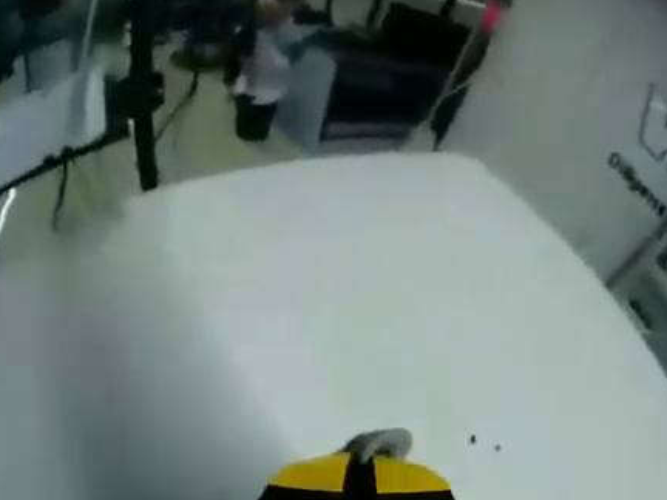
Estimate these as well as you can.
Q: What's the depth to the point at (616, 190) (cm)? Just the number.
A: 172
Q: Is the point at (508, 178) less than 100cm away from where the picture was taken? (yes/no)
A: No
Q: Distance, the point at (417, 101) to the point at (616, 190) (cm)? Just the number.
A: 170
